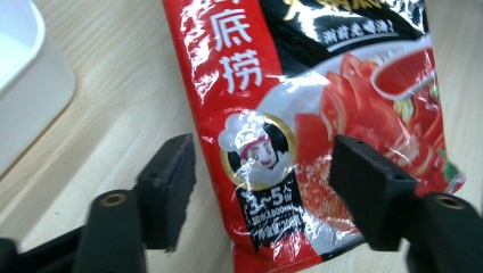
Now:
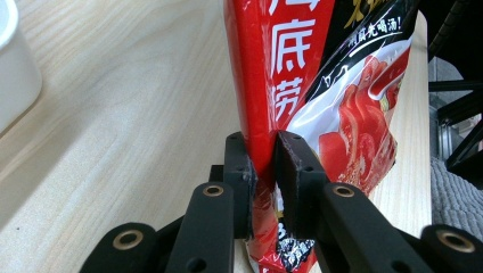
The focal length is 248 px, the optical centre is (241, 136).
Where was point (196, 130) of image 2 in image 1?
hidden
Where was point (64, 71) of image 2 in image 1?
[95, 71]
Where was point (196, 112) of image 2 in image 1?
hidden
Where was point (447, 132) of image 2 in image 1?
out of view
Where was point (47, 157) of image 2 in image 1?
[79, 151]
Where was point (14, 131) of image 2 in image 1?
[54, 127]
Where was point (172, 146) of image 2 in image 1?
hidden
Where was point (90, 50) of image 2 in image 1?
[118, 50]
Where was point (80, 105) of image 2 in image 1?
[108, 103]
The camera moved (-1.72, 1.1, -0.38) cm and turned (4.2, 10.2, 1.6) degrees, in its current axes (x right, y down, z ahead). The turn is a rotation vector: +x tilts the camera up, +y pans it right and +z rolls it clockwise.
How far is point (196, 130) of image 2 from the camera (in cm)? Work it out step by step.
Same point in image 1: hidden, so can't triangulate
Depth ≈ 16.1 cm
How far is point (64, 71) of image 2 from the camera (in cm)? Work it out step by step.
Same point in image 1: (95, 71)
Lens distortion: small
Without the rotation = (95, 71) rotated by (-4.2, -10.2, -1.6) degrees = (29, 88)
Shift in x = 29 - 64 = -35 px
Pixels from centre = 29 - 241 = -212 px
Depth = (focal length · move right - pixels from centre · move ahead) / shift = (248 · (-1.72) - (-212) · (-0.38)) / (-35) = (-426.56 - 80.56) / (-35) = -507.12 / (-35) = 14.5 cm
